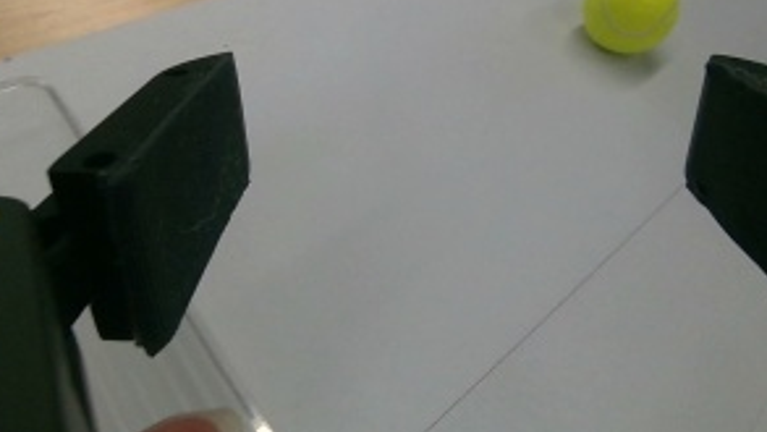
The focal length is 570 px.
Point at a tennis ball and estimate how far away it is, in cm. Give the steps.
Position in the image: (629, 6)
Edges: (585, 6), (676, 6)
Apparent size = 676 - 585 = 91 px
Real size ≈ 6.0 cm
Distance = focal length × real size / apparent size = 570 × 6.0 / 91 = 37.6 cm
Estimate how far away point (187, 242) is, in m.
0.081
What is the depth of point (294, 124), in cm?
31.5
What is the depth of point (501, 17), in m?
0.427
